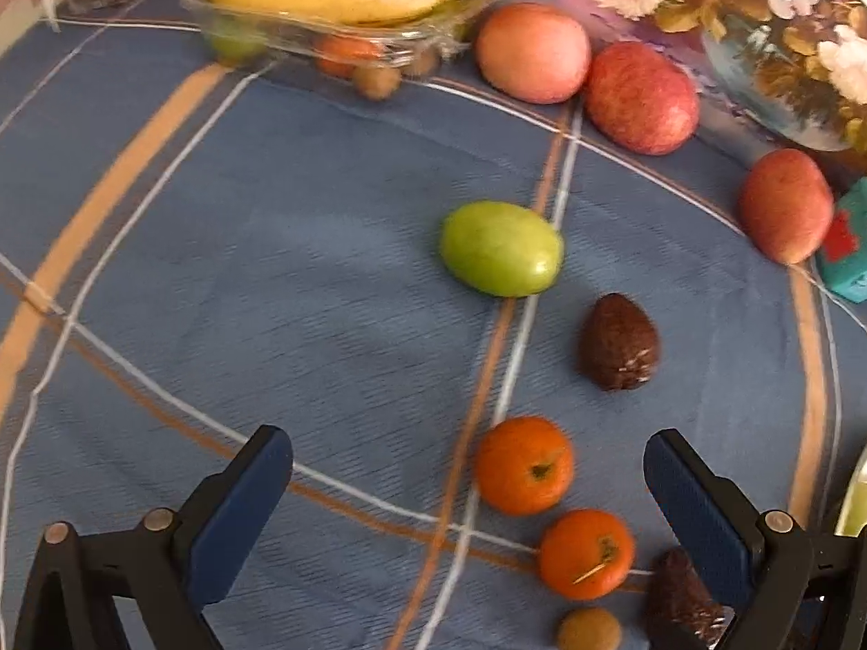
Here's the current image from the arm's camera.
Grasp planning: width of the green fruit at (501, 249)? ~5.1 centimetres
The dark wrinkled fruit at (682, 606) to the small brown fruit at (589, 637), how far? ~4.2 centimetres
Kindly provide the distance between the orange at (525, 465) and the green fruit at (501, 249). ~8.0 centimetres
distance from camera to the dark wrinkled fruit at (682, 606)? ~12.1 centimetres
